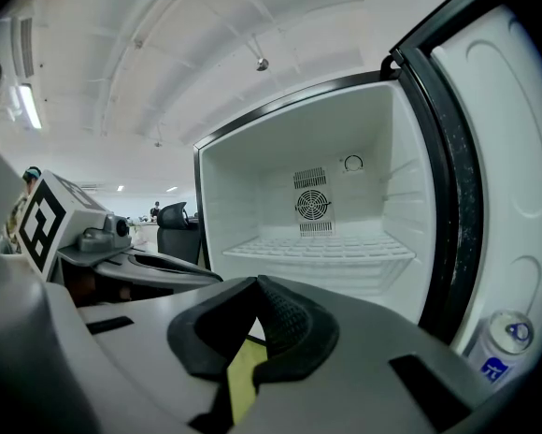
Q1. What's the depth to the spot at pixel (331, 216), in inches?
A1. about 14 inches

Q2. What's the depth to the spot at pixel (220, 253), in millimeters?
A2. about 307 millimeters

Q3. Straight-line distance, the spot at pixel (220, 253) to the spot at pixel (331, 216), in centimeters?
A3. about 29 centimeters

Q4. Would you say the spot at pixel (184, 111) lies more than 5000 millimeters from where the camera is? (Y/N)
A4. N

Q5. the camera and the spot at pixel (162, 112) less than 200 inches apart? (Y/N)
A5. Y

